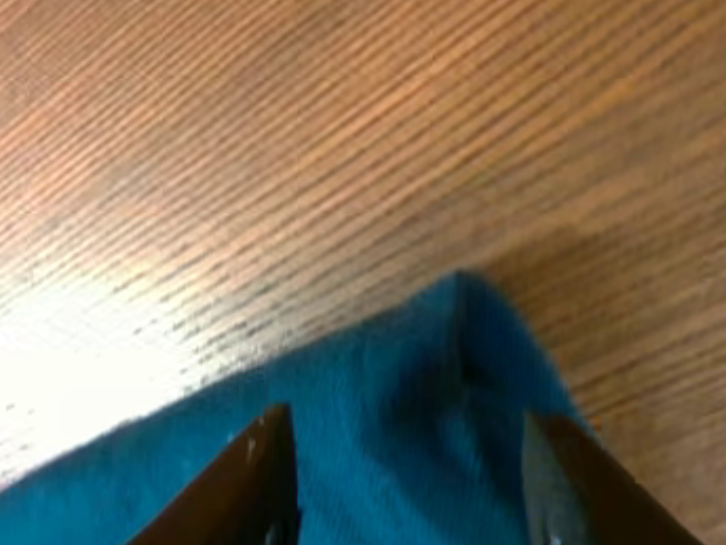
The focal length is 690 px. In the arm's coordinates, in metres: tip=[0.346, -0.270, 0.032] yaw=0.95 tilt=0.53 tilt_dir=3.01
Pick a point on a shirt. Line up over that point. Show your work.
Shirt: at (393, 400)
Where the gripper would land: (483, 368)
Error right in the image ~ -0.018 m
Error up in the image ~ -0.008 m
Image right, in the arm's axes = (cos(yaw), sin(yaw)) = (cos(0.95), sin(0.95)) = (0.582, 0.813)
Image up, in the arm's axes = (-sin(yaw), cos(yaw)) = (-0.813, 0.582)
Move = error right * image right + error up * image up = -0.018 * (0.582, 0.813) + (-0.008) * (-0.813, 0.582) = (-0.004, -0.019) m
Goal = tip + move = (0.346, -0.270) + (-0.004, -0.019) = (0.342, -0.289) m
Distance to move = sqrt((-0.004)**2 + (-0.019)**2) = 0.019 m
Lined up already (within 0.02 m)? 0.019 < 0.02, so yes
